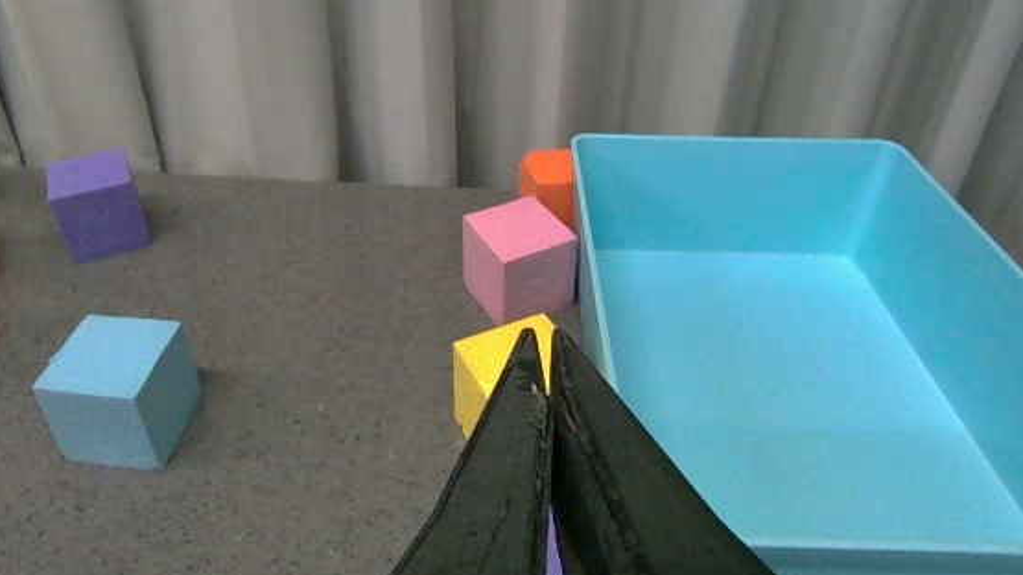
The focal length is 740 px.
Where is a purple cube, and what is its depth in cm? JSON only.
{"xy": [96, 203], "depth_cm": 56.0}
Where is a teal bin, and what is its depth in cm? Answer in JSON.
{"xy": [804, 317], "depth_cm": 52.1}
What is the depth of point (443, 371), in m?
0.478
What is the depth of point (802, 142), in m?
0.541
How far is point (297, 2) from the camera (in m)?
0.605
